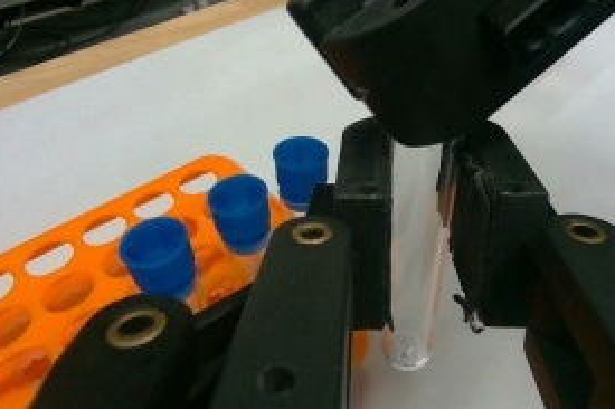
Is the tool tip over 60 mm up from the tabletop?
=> yes
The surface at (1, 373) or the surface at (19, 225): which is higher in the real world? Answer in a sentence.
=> Of the surface at (1, 373) and the surface at (19, 225), the surface at (1, 373) is higher.
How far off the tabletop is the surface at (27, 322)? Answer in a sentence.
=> The surface at (27, 322) is 47 mm above the tabletop.
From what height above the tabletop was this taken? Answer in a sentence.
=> The camera is 212 mm above the tabletop.
